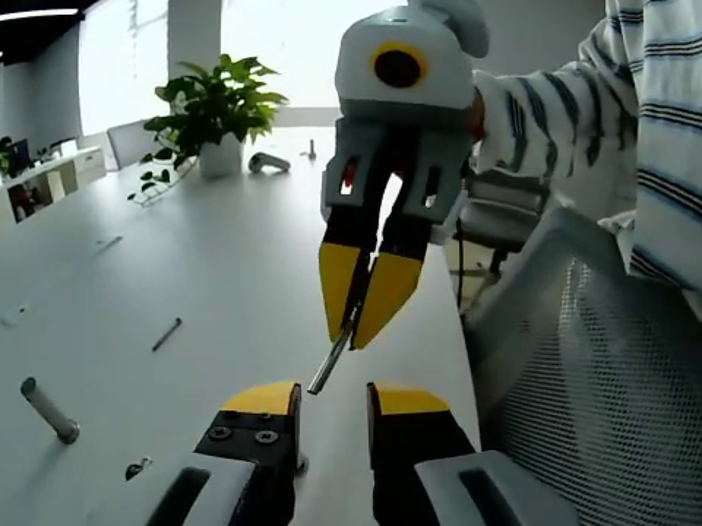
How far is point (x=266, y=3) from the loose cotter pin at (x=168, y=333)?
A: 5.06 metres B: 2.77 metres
B
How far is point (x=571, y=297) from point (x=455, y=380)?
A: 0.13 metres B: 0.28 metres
A
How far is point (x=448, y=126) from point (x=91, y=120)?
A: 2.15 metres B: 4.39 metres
B
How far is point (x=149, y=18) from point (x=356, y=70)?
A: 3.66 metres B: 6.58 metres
A
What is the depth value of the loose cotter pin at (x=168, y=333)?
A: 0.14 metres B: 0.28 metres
B
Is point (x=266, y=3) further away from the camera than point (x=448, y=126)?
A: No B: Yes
B
